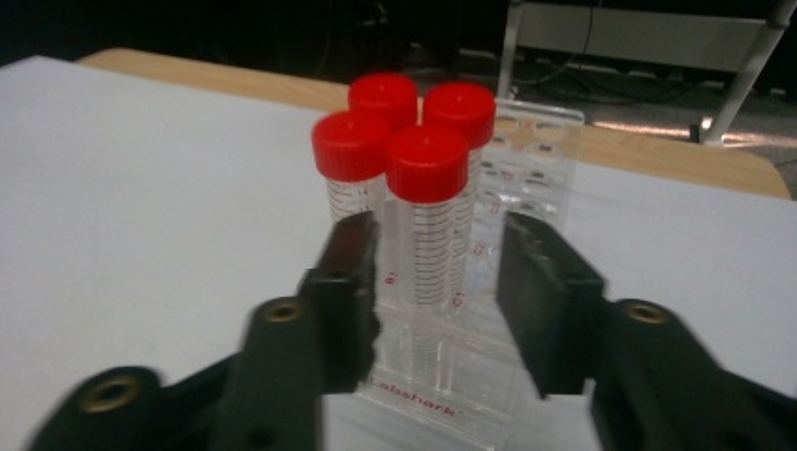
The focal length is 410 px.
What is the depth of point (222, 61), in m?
1.506
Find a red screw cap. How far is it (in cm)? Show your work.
Position in the image: (457, 104)
Opposite edges: (429, 92), (493, 126)
Apparent size = sqrt((493 - 429)**2 + (126 - 92)**2) = 72 px
Physical size ~ 2.1 cm
Depth = focal length * physical size / apparent size = 410 * 2.1 / 72 = 12.0 cm
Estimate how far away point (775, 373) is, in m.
0.184
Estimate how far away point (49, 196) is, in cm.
30.0
